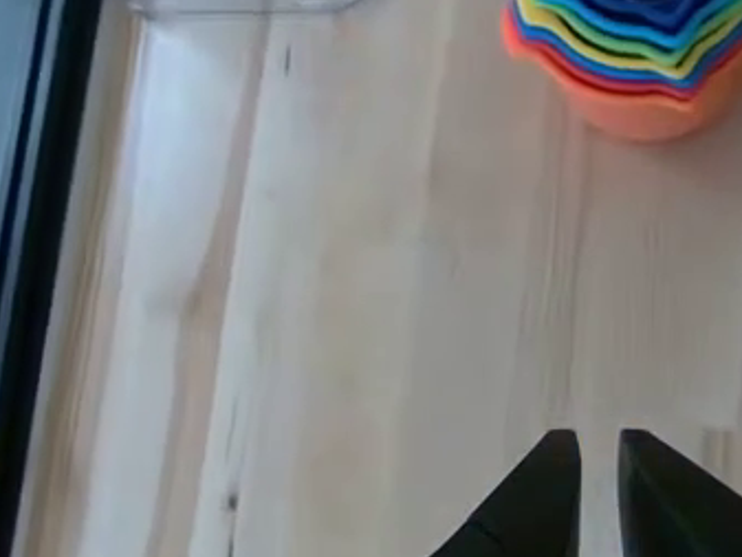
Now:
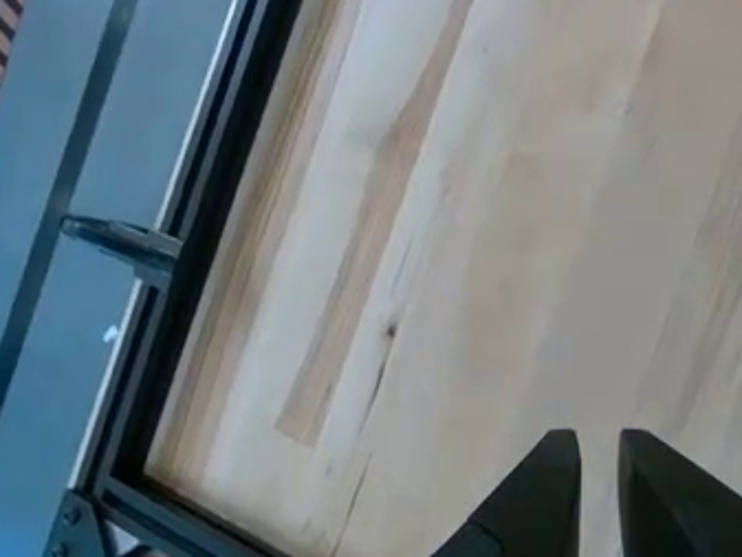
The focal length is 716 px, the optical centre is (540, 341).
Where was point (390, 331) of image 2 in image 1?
[232, 503]
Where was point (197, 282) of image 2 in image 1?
[11, 492]
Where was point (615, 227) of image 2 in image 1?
[435, 352]
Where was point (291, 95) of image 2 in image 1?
[79, 274]
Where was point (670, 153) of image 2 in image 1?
[473, 269]
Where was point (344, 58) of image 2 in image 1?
[128, 226]
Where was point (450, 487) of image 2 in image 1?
out of view
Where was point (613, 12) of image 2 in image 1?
[389, 140]
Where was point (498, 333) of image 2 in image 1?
[343, 481]
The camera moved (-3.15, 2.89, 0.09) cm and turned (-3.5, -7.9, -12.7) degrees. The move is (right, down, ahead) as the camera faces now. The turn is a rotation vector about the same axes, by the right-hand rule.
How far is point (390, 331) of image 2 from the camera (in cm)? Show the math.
Match in image 1: (232, 503)
Lens distortion: small
With the camera's turn undone = (232, 503) rotated by (3.5, 7.9, 12.7) degrees = (323, 394)
Disparity in x = 323 - 390 = -67 px
Pixels from centre = 323 - 540 = -217 px
Depth = (focal length * move right - pixels from centre * move ahead) / disparity = (716 * (-3.15) - (-217) * 0.09) / (-67) = (-2255.4 - (-19.53)) / (-67) = -2235.87 / (-67) = 33.4 cm
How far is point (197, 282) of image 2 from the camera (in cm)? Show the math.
Match in image 1: (11, 492)
Lens distortion: too large to triangulate
Depth ~ 36.2 cm
